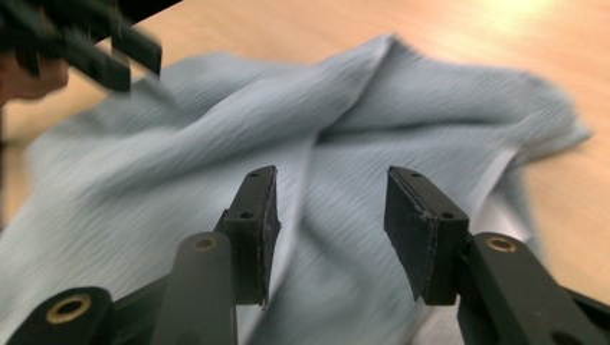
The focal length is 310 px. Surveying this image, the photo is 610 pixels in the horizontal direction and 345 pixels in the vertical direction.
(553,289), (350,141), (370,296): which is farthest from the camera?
(350,141)

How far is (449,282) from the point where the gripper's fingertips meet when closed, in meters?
0.051

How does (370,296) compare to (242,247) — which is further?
(370,296)

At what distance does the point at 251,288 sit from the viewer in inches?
2.97

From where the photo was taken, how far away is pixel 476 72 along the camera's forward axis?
0.737 ft

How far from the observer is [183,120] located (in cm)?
27.4

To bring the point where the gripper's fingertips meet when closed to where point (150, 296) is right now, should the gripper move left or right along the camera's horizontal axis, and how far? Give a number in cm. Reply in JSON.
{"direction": "left", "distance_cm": 4.0}

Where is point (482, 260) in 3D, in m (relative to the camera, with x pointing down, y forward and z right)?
(0.018, 0.062, 0.035)

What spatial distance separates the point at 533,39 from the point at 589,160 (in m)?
0.126

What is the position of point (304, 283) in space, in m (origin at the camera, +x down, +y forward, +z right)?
(0.061, 0.171, 0.000)

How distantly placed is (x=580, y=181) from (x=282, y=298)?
17.8 centimetres

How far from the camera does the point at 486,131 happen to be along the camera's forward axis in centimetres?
20.0

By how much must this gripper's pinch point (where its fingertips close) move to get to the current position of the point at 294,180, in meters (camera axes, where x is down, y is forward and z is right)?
(-0.001, 0.096, -0.016)

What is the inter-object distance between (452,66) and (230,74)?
0.607 ft

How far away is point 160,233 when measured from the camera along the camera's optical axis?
0.203 meters

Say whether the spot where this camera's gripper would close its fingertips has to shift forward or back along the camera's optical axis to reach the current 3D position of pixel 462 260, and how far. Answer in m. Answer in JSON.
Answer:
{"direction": "back", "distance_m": 0.044}

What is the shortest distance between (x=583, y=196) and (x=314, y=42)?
0.822 ft

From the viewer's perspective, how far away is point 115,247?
0.659ft

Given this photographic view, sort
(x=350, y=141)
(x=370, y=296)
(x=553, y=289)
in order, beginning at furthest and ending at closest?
(x=350, y=141), (x=370, y=296), (x=553, y=289)

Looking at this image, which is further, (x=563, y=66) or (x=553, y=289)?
(x=563, y=66)

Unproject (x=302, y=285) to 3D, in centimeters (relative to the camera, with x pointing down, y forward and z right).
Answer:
(6.2, 17.1, -0.1)

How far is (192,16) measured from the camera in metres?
0.423

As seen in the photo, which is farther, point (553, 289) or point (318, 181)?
point (318, 181)

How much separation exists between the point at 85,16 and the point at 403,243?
245mm

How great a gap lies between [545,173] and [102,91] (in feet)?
1.358

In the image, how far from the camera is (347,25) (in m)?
0.323

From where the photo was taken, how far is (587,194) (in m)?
0.168
